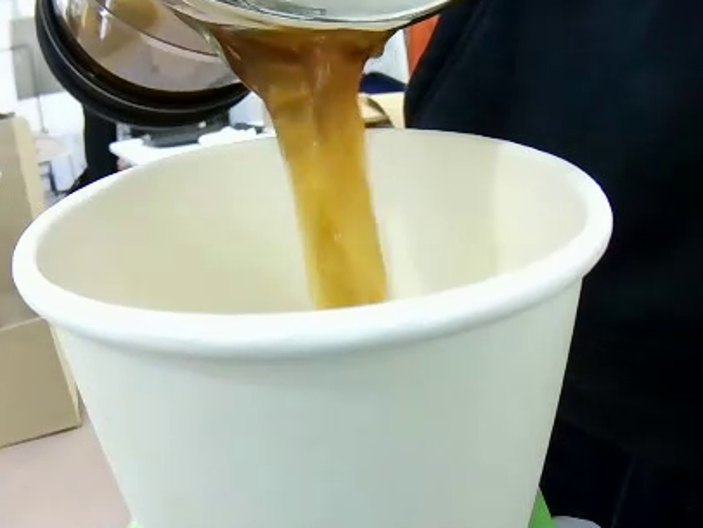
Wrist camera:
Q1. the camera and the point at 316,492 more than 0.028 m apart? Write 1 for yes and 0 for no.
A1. 1

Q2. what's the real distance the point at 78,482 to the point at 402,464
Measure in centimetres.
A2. 37.1 cm

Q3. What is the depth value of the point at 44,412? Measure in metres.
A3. 0.415 m

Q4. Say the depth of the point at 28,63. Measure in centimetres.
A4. 505.5 cm

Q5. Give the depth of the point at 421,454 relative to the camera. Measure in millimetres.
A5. 67 mm

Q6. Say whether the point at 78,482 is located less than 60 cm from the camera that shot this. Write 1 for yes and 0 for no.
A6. 1

